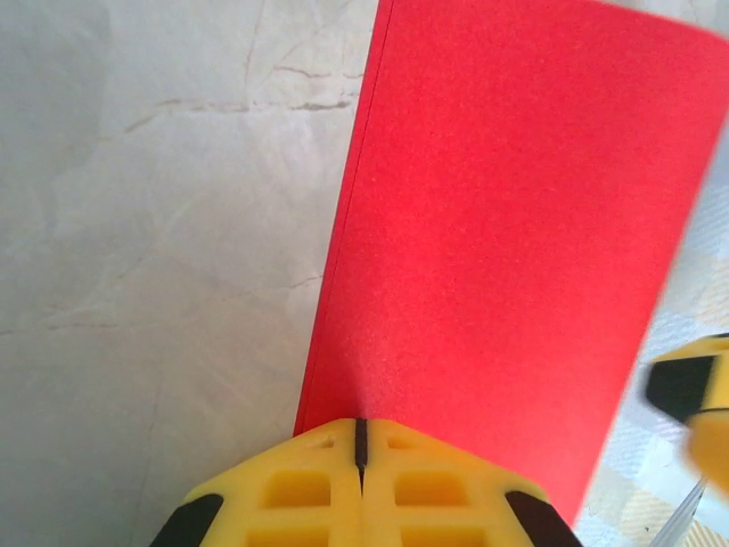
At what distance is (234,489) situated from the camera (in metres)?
0.063

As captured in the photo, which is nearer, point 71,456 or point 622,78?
point 71,456

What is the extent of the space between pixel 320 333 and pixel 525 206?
5.0 centimetres

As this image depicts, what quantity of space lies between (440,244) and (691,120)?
0.248ft

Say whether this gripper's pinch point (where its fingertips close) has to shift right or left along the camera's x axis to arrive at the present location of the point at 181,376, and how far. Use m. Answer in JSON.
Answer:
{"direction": "left", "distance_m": 0.027}

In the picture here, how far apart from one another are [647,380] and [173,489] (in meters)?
0.160

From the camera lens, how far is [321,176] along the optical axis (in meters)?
0.070

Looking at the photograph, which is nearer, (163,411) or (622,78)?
(163,411)

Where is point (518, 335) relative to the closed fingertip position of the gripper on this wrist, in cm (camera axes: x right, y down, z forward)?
(3.6, -2.1, 0.9)

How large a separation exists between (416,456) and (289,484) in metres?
0.021

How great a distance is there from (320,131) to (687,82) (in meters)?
0.092

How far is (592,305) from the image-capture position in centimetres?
10.9

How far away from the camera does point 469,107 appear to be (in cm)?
7.9

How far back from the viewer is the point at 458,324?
0.305ft

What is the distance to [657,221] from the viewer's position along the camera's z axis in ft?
0.362

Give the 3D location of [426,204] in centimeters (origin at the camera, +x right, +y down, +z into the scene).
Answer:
(1.2, -1.3, 8.1)

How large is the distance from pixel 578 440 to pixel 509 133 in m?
0.087

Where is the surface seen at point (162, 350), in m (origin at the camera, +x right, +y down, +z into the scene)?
(-0.027, 0.011, 0.062)

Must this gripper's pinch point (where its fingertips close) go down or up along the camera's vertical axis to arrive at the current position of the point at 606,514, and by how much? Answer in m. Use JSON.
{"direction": "down", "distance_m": 0.110}

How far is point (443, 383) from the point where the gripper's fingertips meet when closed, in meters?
0.021

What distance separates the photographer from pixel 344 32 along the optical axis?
6.5cm

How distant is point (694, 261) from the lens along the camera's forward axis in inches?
8.78

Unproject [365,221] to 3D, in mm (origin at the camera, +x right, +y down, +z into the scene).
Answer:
(1, -9, 76)

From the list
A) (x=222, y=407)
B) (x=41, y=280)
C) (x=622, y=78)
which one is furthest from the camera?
(x=622, y=78)

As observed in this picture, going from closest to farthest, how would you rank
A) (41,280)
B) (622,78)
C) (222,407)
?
(41,280), (222,407), (622,78)

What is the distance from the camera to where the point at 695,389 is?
15.2 cm
